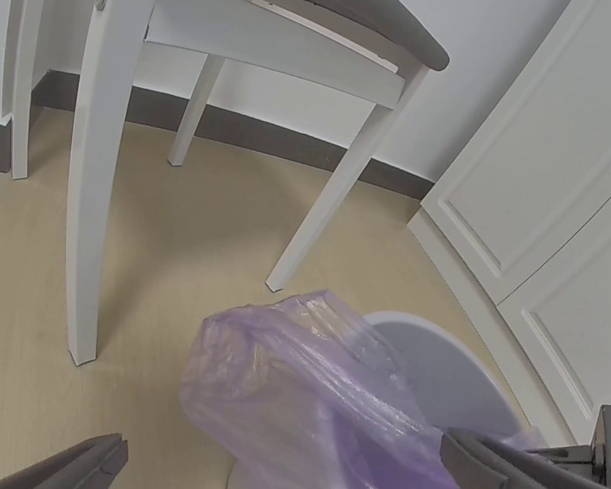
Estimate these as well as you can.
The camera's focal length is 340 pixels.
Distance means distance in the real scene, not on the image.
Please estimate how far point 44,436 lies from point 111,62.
Roughly 350 millimeters
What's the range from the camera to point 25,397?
Roughly 273 millimeters
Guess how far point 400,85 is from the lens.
Roughly 378 millimeters
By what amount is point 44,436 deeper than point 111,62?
Roughly 100 millimeters
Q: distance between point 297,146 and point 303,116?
Roughly 93 millimeters
